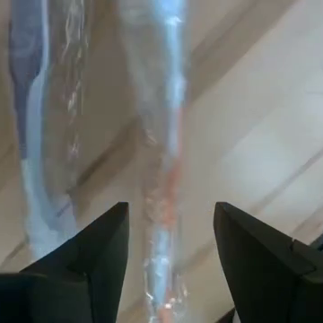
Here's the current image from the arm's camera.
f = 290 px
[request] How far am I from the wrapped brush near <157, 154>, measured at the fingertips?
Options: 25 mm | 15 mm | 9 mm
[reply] 25 mm
